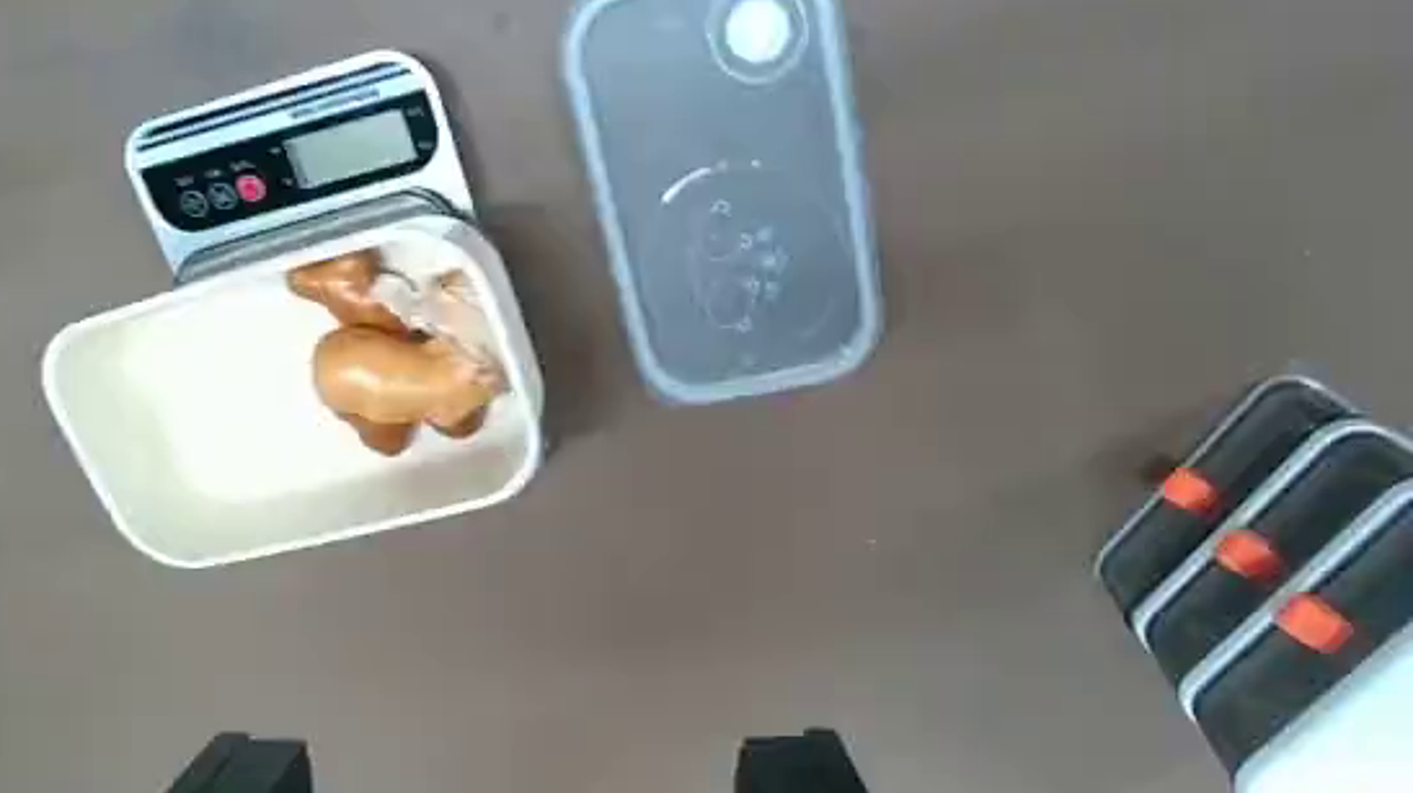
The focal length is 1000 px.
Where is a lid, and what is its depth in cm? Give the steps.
Pixel: (703, 58)
Endpoints: (595, 200), (861, 144)
Size in the image = sqrt((861 - 595)^2 + (200 - 144)^2) = 272 px
Physical size: about 11.6 cm
Distance = focal length * physical size / size in the image = 1000 * 11.6 / 272 = 42.6 cm
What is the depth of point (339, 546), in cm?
54.5
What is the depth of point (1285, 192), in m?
0.416
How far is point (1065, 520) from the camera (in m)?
0.493
